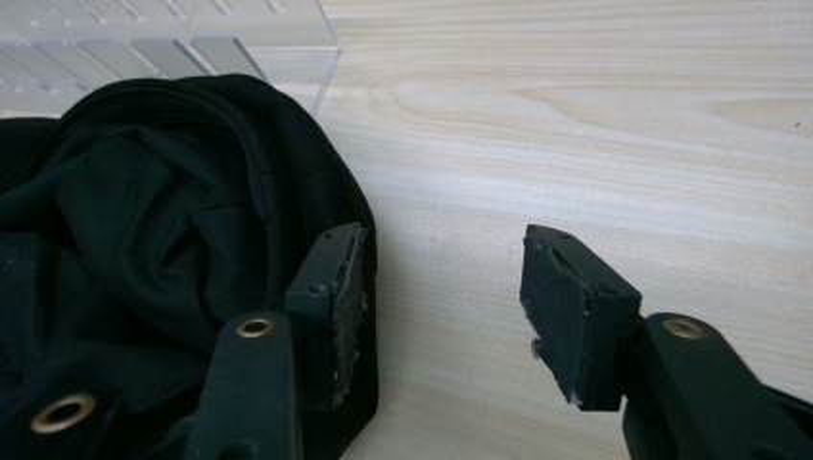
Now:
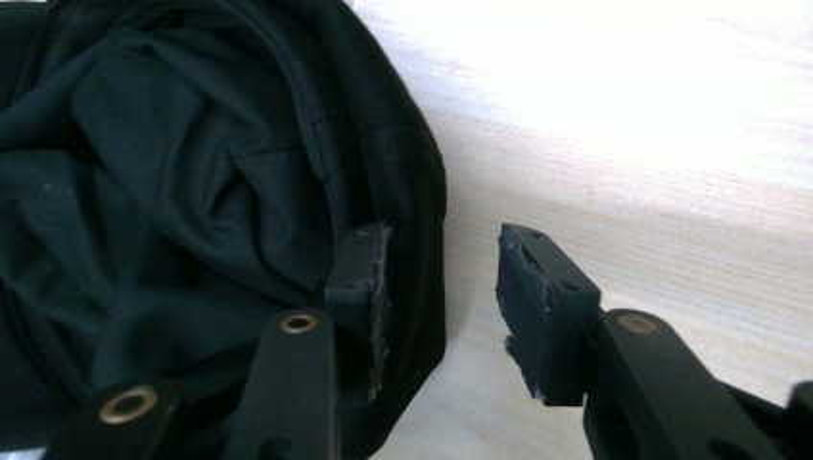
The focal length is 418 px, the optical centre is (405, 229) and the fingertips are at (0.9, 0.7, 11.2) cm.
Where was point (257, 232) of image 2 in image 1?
[203, 282]
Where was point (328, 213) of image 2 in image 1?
[266, 248]
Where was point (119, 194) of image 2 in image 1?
[80, 270]
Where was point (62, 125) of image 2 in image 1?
[44, 214]
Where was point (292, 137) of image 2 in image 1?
[243, 195]
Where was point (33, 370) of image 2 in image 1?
out of view
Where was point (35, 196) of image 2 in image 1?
out of view
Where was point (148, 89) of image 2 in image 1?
[128, 166]
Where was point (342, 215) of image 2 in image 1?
[276, 247]
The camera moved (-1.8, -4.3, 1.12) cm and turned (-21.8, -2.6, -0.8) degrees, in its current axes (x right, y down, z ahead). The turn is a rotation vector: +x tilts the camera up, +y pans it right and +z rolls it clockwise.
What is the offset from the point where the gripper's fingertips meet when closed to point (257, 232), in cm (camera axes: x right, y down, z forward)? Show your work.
Same point in image 1: (203, 282)
Lens distortion: small
With the camera's turn undone = (203, 282) rotated by (21.8, 2.6, 0.8) degrees = (222, 118)
Parallax in y = 118 - 232 = -114 px
Pixels from centre = 118 - 229 = -111 px
Depth = (focal length · move down - pixels from centre · move ahead) / parallax = (418 · (-4.3) - (-111) · 1.12) / (-114) = (-1797.4 - (-124.32)) / (-114) = -1673.08 / (-114) = 14.7 cm
Right of the camera = (x - centre x) · depth / focal length = (257 - 405) · 14.7 / 418 = -5.2 cm
Down from the camera = (y - centre y) · depth / focal length = (232 - 229) · 14.7 / 418 = 0.1 cm
Offset = (right, down, depth) - fingertips = (-5.2, 0.1, 14.7) - (0.9, 0.7, 11.2) = (-6.1, -0.6, 3.5) cm
Between the fingers? no
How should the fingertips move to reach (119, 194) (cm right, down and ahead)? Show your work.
Same point in image 1: (80, 270)
Lens distortion: small
With the camera's turn undone = (80, 270) rotated by (21.8, 2.6, 0.8) degrees = (99, 104)
Parallax in y = 104 - 194 = -90 px
Pixels from centre = 104 - 229 = -125 px
Depth = (focal length · move down - pixels from centre · move ahead) / parallax = (418 · (-4.3) - (-125) · 1.12) / (-90) = (-1797.4 - (-140)) / (-90) = -1657.4 / (-90) = 18.4 cm
Right of the camera = (x - centre x) · depth / focal length = (119 - 405) · 18.4 / 418 = -12.6 cm
Down from the camera = (y - centre y) · depth / focal length = (194 - 229) · 18.4 / 418 = -1.5 cm
Offset = (right, down, depth) - fingertips = (-12.6, -1.5, 18.4) - (0.9, 0.7, 11.2) = (-13.5, -2.2, 7.2) cm
Between the fingers? no
